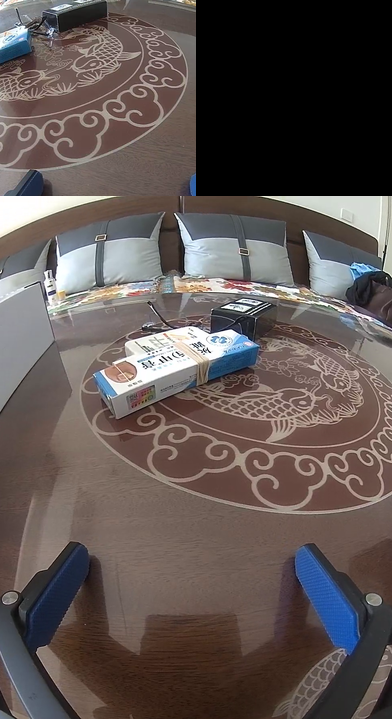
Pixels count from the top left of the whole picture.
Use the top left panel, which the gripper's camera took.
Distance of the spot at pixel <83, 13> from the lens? 10.8 inches
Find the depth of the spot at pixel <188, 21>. 12.0 inches
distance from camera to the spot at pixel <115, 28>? 10.6 inches
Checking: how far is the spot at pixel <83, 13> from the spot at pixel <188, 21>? 8.3 inches
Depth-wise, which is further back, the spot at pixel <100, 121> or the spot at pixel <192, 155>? the spot at pixel <100, 121>
